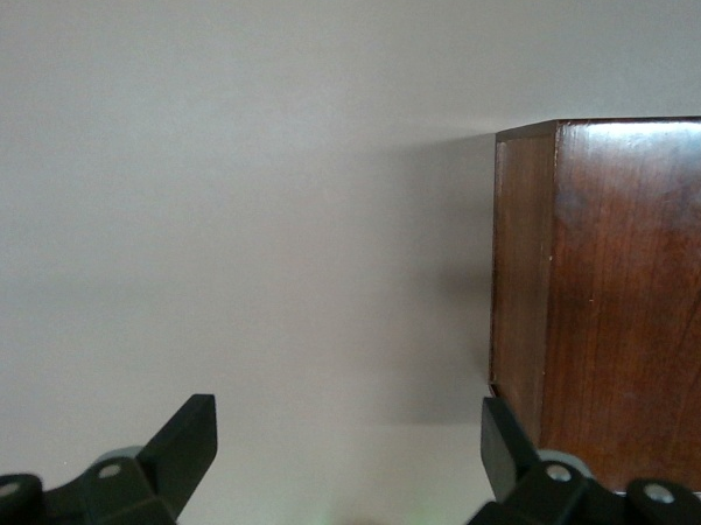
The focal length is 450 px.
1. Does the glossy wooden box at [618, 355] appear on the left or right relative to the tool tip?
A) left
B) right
B) right
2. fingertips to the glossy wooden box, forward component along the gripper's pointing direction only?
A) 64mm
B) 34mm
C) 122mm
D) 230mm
D) 230mm
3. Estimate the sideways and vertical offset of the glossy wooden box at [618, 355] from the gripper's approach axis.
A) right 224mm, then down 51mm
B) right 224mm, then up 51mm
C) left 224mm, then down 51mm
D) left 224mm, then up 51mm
A) right 224mm, then down 51mm
